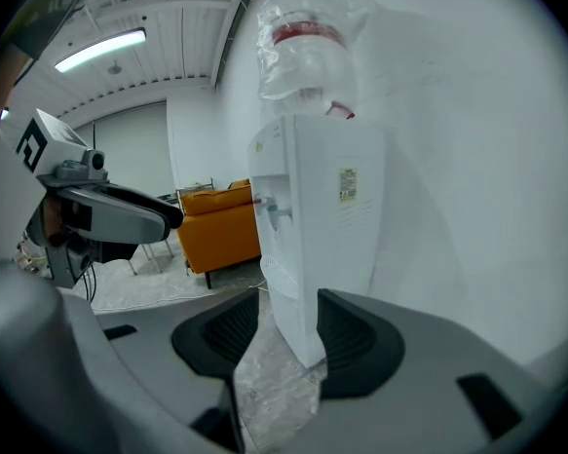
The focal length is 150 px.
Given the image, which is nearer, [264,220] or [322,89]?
[322,89]

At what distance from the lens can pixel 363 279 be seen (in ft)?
1.398

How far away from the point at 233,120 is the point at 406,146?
1981 mm

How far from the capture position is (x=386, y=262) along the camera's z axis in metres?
0.410

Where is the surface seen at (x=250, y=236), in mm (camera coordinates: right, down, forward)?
(-234, 67, 1027)

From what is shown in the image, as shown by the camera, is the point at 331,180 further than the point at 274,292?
No

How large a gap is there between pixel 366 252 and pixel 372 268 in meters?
0.101

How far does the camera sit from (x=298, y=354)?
1.608 feet

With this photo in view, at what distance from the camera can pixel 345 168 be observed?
0.832 ft

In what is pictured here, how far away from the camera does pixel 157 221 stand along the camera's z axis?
94mm

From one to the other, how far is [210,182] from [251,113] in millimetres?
1924

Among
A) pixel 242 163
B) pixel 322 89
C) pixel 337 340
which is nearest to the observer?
pixel 337 340

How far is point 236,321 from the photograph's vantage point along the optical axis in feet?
0.248

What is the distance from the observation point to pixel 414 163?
266 millimetres

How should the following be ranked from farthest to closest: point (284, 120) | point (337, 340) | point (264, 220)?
1. point (264, 220)
2. point (284, 120)
3. point (337, 340)

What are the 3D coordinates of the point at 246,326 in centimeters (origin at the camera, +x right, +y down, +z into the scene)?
(-2.5, 6.5, 8.4)

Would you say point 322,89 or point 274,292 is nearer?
point 322,89

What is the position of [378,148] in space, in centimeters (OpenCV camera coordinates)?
(22.7, -18.7, 28.8)

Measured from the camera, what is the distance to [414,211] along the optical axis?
0.301 m

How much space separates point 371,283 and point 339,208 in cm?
37.4

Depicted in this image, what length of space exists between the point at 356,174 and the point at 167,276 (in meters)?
1.567

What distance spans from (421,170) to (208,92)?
3.621 metres

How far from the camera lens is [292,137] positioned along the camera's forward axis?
19.8 cm
